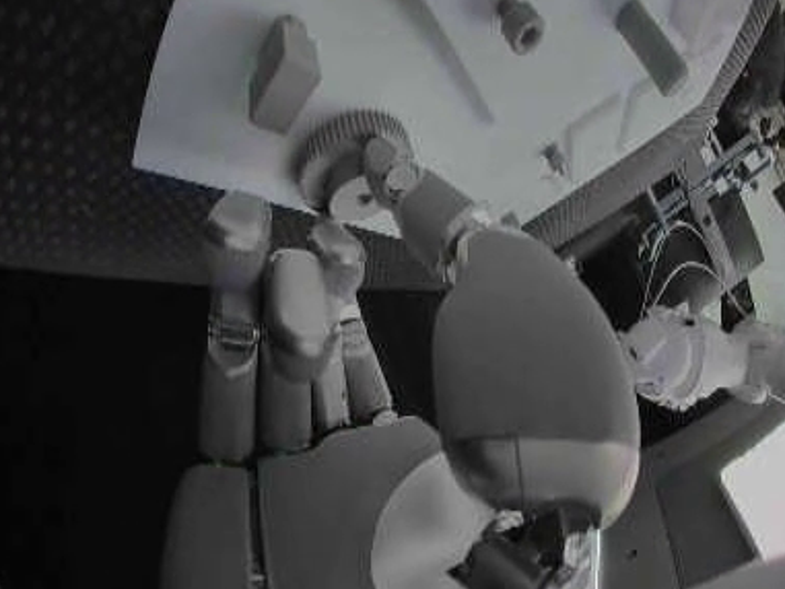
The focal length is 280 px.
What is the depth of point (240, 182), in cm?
12.7
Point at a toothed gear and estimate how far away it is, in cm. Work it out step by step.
Position in the image: (343, 136)
Opposite edges: (298, 182), (397, 119)
Span in pixels = √((397 - 298)² + (182 - 119)²) = 117 px
Physical span ≈ 5.2 cm
Distance from the camera = focal length · physical span / span in pixels = 280 · 5.2 / 117 = 12.4 cm
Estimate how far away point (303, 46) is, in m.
0.068
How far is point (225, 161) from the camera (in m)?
0.112
